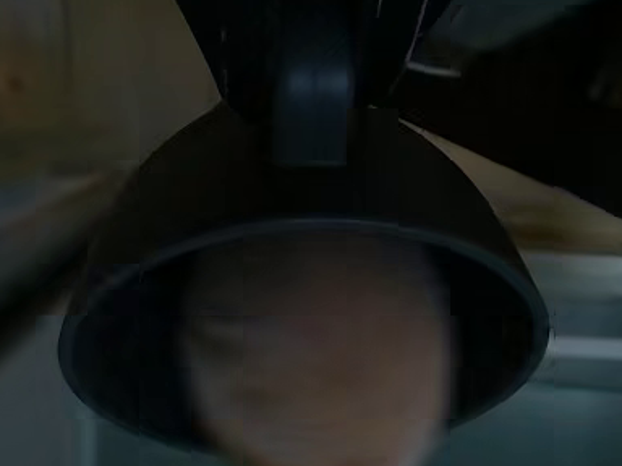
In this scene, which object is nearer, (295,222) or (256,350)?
(295,222)

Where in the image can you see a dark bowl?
(130, 300)

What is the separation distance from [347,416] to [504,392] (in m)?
0.037

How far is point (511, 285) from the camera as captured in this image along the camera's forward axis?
0.107m

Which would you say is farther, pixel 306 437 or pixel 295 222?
pixel 306 437

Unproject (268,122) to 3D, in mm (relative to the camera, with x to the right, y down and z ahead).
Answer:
(-6, -14, 82)

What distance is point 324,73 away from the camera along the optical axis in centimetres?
7.2

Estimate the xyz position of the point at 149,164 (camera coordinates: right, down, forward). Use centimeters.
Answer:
(-2.7, -1.1, 10.3)

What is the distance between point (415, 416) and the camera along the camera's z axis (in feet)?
0.330

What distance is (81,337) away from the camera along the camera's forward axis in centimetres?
10.5

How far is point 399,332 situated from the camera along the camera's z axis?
0.327 ft

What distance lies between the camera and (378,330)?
0.322ft

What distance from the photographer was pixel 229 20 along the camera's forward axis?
0.228ft

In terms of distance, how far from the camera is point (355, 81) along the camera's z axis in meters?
0.076

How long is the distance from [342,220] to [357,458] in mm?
41
